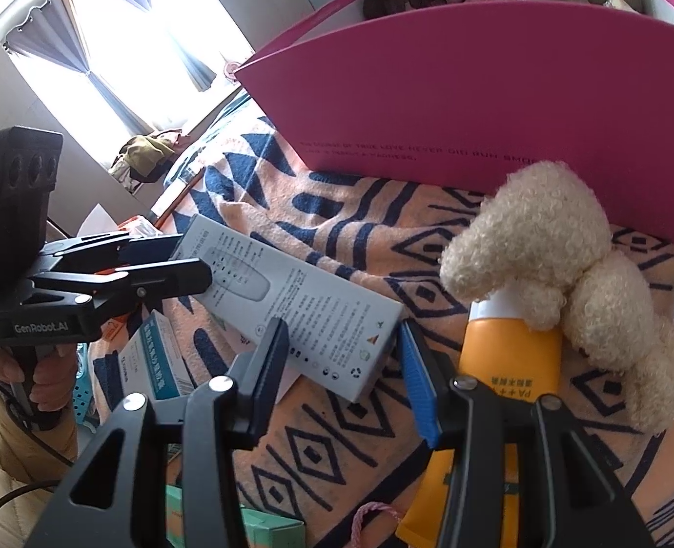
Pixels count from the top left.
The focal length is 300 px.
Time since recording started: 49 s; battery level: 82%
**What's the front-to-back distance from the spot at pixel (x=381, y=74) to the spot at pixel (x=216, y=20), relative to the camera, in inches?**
~58.7 inches

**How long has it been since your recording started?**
49 seconds

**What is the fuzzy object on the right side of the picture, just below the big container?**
It is a curly-textured plush toy.

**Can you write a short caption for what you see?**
A handheld gripper holds a white printed box above a patterned blanket scattered with packages and a soft toy.

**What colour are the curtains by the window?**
The curtains are grey.

